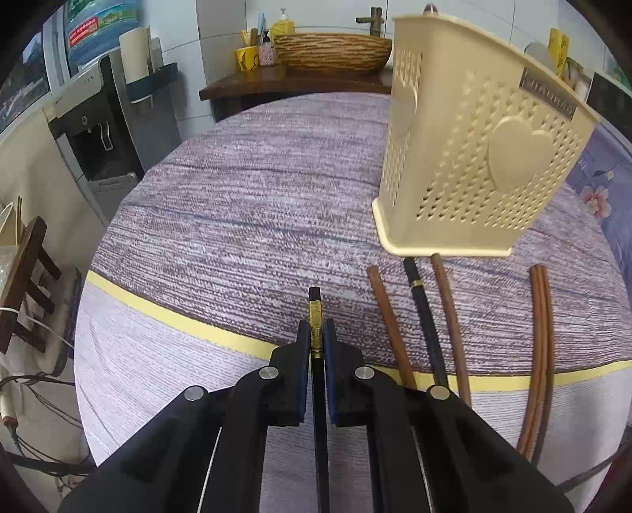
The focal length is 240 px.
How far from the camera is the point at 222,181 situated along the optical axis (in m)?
0.222

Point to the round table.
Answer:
(237,205)

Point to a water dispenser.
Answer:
(103, 130)

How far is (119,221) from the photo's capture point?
193mm

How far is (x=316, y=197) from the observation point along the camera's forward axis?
0.204 m

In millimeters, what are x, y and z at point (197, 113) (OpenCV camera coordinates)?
(-421, -537, 657)

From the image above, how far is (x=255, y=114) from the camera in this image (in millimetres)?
328

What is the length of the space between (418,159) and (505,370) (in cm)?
14.8

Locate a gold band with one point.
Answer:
(315, 320)

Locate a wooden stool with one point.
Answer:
(28, 276)

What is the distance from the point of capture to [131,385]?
11.0cm

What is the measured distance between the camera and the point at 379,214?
186 mm

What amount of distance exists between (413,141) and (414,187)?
27 mm

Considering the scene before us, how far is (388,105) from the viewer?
1.185 ft

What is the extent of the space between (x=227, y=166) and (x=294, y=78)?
49.7 cm

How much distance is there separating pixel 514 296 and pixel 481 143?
0.428 ft

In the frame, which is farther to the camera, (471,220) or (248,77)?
(248,77)

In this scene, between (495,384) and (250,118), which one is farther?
(250,118)

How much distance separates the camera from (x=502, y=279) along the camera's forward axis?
15.6 cm

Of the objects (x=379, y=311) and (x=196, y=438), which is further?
(x=379, y=311)

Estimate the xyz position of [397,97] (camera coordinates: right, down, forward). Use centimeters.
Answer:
(4.7, -9.7, 11.0)

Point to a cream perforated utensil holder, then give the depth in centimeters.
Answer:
[470,158], 9.9 centimeters
